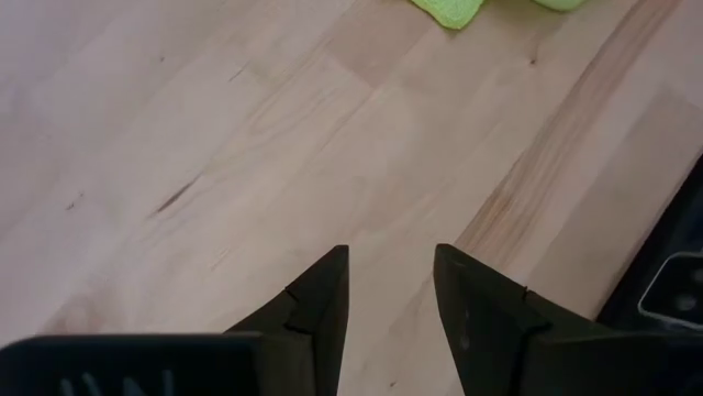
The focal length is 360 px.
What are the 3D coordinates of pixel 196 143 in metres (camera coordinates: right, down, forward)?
(-0.090, -0.033, 0.200)

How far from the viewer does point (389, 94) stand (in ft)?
0.71

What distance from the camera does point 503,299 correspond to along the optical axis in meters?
0.07

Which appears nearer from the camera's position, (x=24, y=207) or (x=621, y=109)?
(x=24, y=207)

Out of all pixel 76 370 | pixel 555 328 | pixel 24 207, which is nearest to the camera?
pixel 76 370

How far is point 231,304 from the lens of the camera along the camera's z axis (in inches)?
7.48

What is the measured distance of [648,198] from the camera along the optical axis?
226mm

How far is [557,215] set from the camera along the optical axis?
21.7 cm

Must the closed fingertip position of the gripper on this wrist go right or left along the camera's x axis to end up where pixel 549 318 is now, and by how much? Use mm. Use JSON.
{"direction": "right", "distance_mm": 24}

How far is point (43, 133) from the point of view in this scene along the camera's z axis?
0.19 metres

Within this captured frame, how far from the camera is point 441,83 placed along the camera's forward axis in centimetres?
22.1

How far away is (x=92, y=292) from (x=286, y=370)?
0.628 ft

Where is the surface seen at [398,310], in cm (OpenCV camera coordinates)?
(2.4, 6.1, 19.9)

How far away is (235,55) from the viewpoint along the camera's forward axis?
21.0 cm

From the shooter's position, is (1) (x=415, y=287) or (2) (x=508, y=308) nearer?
(2) (x=508, y=308)

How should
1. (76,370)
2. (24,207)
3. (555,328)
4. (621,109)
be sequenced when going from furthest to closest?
(621,109), (24,207), (555,328), (76,370)

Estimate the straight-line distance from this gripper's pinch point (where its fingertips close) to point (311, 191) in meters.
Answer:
0.10

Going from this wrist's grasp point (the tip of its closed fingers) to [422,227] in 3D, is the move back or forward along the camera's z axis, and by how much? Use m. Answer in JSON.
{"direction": "forward", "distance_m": 0.098}

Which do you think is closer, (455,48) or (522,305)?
(522,305)

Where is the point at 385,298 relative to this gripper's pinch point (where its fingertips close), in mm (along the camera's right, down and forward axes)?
(7, 35, 90)

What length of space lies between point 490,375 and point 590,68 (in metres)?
0.24

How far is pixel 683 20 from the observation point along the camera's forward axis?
0.25 m

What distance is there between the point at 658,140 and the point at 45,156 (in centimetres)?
37.2

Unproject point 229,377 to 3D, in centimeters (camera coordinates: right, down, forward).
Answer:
(-1.3, 1.8, 3.6)

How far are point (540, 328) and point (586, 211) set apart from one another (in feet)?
0.65

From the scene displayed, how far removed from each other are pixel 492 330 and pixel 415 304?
13.8 centimetres

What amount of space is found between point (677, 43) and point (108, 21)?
1.212 feet
